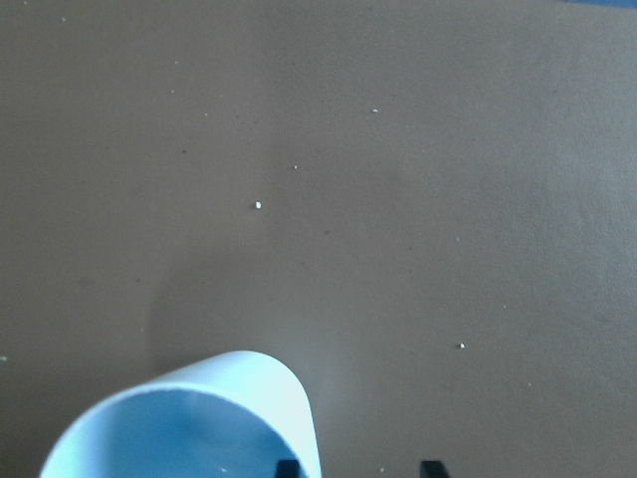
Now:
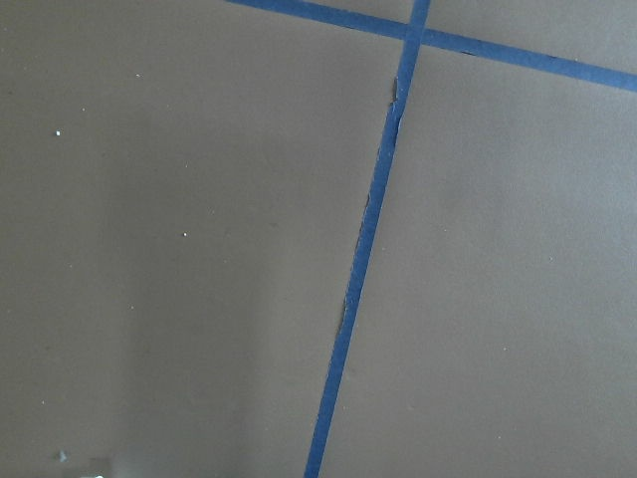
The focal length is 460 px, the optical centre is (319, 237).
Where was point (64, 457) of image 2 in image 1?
out of view
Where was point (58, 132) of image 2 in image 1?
[258, 203]
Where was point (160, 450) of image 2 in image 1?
out of view
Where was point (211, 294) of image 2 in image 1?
[509, 439]
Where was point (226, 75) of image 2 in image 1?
[510, 98]
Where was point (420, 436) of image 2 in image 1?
out of view
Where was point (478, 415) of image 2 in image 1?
out of view
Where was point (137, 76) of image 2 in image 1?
[376, 112]
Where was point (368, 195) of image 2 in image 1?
out of view
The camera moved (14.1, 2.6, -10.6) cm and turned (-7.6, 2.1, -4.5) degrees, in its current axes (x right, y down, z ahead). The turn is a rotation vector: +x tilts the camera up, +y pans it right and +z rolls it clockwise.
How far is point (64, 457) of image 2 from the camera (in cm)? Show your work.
Same point in image 1: out of view, so can't triangulate
Depth by eye ≈ 32.9 cm
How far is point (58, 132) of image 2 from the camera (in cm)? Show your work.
Same point in image 1: (258, 203)
Lens distortion: small
Without the rotation = (258, 203) rotated by (7.6, -2.1, 4.5) degrees = (245, 135)
Disparity in x = 245 - 58 = 187 px
Pixels from centre = 245 - 319 = -74 px
Depth = (focal length * move right - pixels from centre * move ahead) / disparity = (460 * 14.1 - (-74) * (-10.6)) / 187 = (6486 - 784.4) / 187 = 5701.6 / 187 = 30.5 cm
